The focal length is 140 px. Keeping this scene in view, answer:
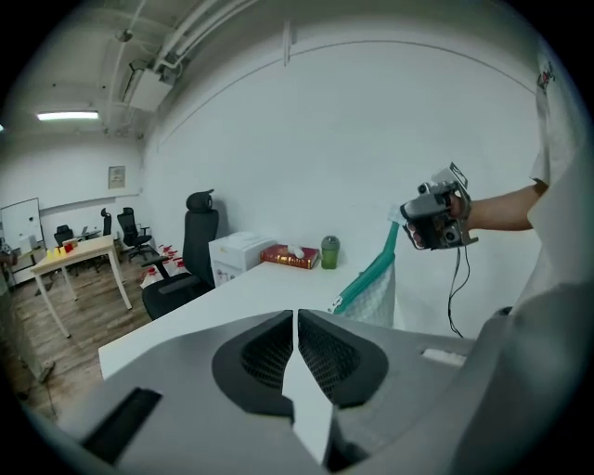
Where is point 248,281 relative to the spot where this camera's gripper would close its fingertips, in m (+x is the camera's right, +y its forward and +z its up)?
(-0.201, 0.427, -0.114)

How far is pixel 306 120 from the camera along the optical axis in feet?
2.160

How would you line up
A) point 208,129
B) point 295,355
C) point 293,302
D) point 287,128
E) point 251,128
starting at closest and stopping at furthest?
point 295,355, point 293,302, point 287,128, point 251,128, point 208,129

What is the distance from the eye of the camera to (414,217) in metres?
0.182

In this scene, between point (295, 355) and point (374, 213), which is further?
point (374, 213)

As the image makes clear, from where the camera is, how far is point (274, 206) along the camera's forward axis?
86.6cm

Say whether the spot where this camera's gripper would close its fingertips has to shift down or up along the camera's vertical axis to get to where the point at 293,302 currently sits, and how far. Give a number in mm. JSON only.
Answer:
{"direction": "down", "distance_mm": 149}

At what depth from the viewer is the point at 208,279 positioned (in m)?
0.900

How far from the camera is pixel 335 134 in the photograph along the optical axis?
2.039ft

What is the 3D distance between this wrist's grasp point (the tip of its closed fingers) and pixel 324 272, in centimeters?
55.6

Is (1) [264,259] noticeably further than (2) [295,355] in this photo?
Yes

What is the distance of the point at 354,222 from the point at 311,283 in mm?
384

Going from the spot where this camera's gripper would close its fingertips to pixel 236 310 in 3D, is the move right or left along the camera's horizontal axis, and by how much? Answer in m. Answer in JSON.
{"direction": "left", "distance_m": 0.187}

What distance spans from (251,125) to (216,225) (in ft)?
2.455

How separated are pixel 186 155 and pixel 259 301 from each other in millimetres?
1812

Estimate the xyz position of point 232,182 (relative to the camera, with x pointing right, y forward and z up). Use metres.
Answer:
(-0.488, 0.978, 0.440)

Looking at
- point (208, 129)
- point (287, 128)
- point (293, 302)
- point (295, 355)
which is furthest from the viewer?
point (208, 129)

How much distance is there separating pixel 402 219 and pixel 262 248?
2.234ft

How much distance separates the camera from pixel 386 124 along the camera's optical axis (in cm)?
50.5

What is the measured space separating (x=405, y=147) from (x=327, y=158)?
1.296ft

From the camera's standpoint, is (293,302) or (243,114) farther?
(243,114)

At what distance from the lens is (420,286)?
0.587m

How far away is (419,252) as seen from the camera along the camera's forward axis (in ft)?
1.867

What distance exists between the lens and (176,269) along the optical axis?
1.136 meters

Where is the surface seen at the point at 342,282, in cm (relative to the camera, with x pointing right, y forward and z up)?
(19.2, 55.4, -17.7)

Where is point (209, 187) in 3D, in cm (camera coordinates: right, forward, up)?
(-78.7, 111.3, 47.0)

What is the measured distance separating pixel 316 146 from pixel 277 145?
25.1cm
